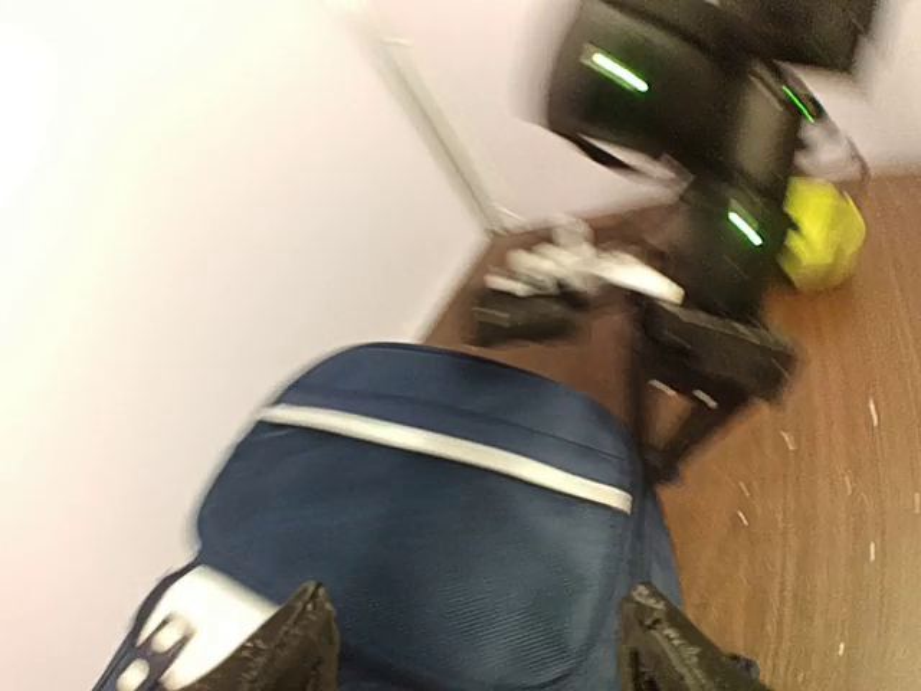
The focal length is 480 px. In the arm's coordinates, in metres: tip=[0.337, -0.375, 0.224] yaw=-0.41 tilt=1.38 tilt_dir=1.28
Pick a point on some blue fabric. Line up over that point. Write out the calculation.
Blue fabric: at (471, 579)
Going straight down, the gripper lands: below the image
Error right in the image ≈ -0.047 m
Error up in the image ≈ 0.053 m
Image right, in the arm's axes = (cos(yaw), sin(yaw)) = (cos(-0.41), sin(-0.41)) = (0.917, -0.399)
Image up, in the arm's axes = (-sin(yaw), cos(yaw)) = (0.399, 0.917)
Move = error right × image right + error up × image up = -0.047 × (0.917, -0.399) + 0.053 × (0.399, 0.917) = (-0.022, 0.067) m
New position = tip + move = (0.337, -0.375) + (-0.022, 0.067) = (0.315, -0.308) m
Distance to move = √((-0.022)² + 0.067²) = 0.071 m
Already lined up (within 0.02 m)? 0.071 ≥ 0.02, so no
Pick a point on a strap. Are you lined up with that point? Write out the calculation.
Strap: at (405, 438)
Going straight down, the gripper lands: below the image
Error right in the image ≈ -0.068 m
Error up in the image ≈ 0.121 m
Image right, in the arm's axes = (cos(yaw), sin(yaw)) = (cos(-0.41), sin(-0.41)) = (0.917, -0.399)
Image up, in the arm's axes = (-sin(yaw), cos(yaw)) = (0.399, 0.917)
Move = error right × image right + error up × image up = -0.068 × (0.917, -0.399) + 0.121 × (0.399, 0.917) = (-0.014, 0.138) m
New position = tip + move = (0.337, -0.375) + (-0.014, 0.138) = (0.323, -0.237) m
Distance to move = √((-0.014)² + 0.138²) = 0.139 m
Lined up (within 0.02 m)? 0.139 ≥ 0.02, so no
